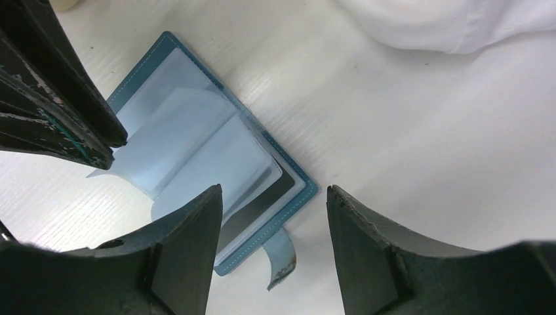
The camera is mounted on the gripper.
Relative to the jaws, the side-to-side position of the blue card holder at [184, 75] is 65 mm to the left.
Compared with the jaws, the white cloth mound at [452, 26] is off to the right.
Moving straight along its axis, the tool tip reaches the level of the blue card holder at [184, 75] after 94 mm.
